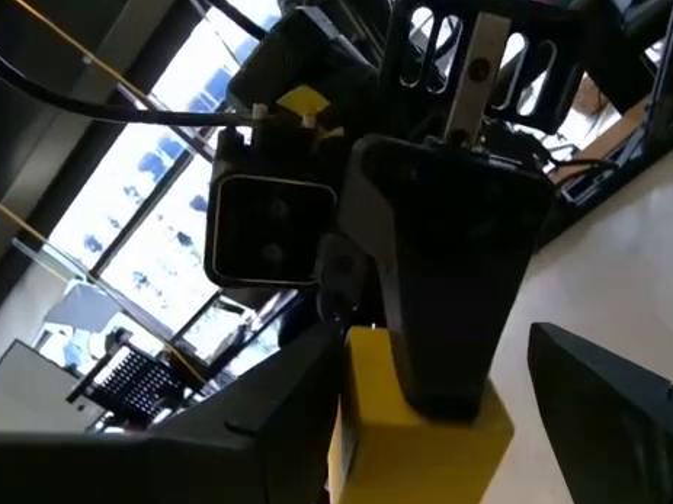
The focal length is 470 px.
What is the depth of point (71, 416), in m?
3.660
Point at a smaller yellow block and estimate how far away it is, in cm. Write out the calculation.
Position in the image: (412, 462)
Edges: (338, 421), (504, 449)
Size in pixels = √((504 − 338)² + (449 − 421)²) = 168 px
Real size ≈ 3.3 cm
Depth = focal length × real size ÷ size in pixels = 470 × 3.3 ÷ 168 = 9.2 cm
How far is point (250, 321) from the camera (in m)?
2.290
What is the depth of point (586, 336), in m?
0.439
